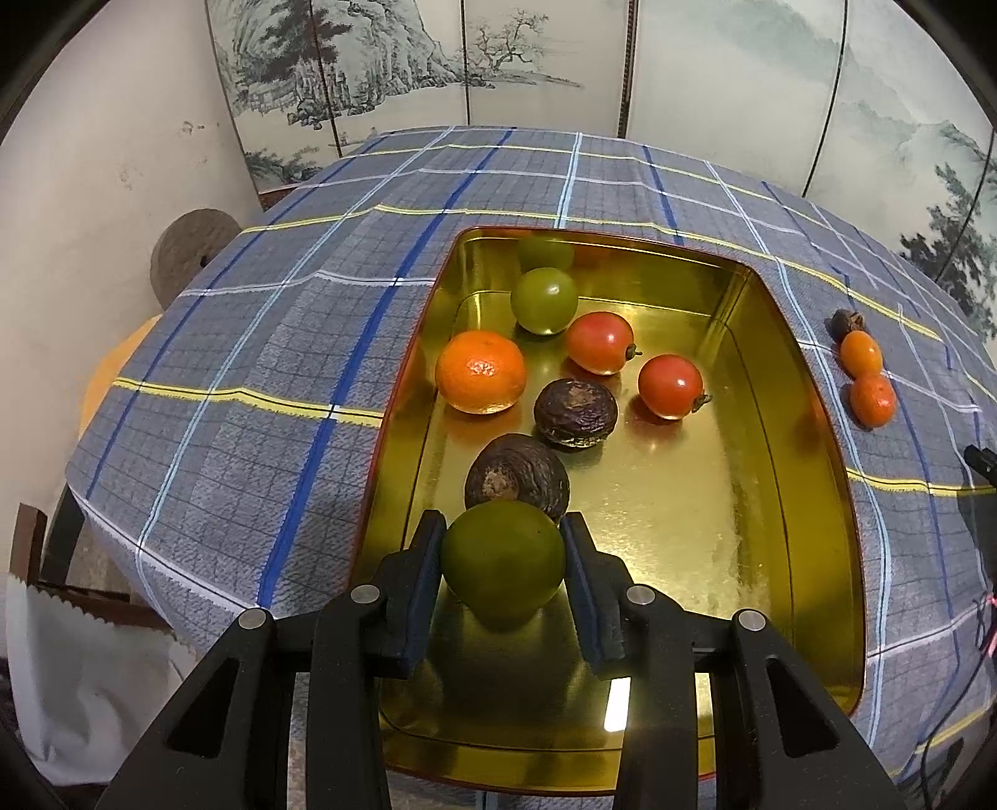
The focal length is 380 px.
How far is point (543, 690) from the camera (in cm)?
11.6
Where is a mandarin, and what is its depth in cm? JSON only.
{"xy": [480, 372], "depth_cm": 15.7}
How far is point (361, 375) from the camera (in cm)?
19.9
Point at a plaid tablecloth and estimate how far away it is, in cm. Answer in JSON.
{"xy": [262, 348], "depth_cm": 21.1}
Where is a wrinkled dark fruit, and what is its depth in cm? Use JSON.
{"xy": [516, 478], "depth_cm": 13.4}
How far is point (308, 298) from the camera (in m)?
0.234
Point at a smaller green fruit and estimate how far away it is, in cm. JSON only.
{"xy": [544, 301], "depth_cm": 18.8}
